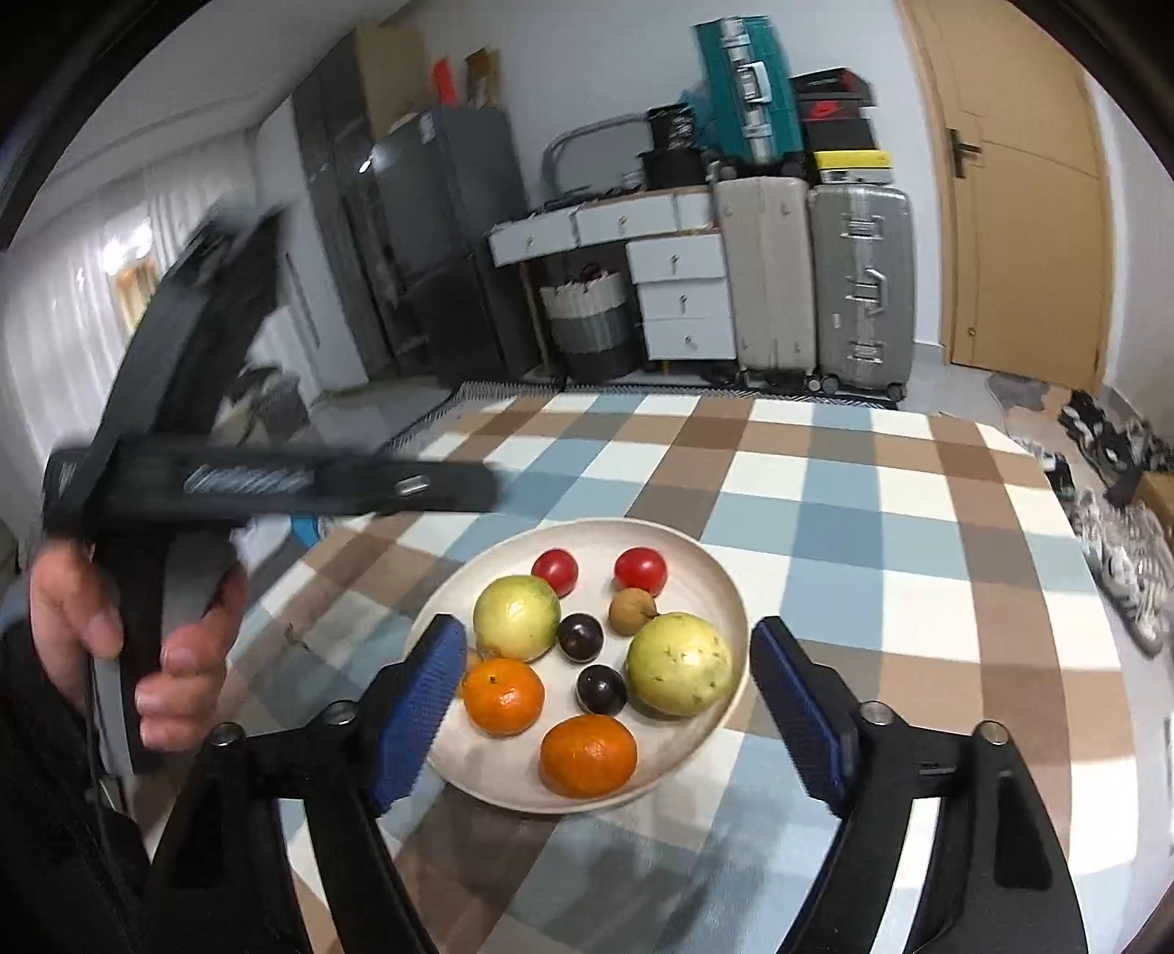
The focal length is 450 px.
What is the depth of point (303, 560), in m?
0.39
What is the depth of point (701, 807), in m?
0.17
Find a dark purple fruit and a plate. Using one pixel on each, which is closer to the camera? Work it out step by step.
Dark purple fruit: at (580, 634), depth ≈ 23.2 cm
Plate: at (495, 770), depth ≈ 19.2 cm
Depths: 19.2 < 23.2
Closer: plate
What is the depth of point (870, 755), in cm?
6.2
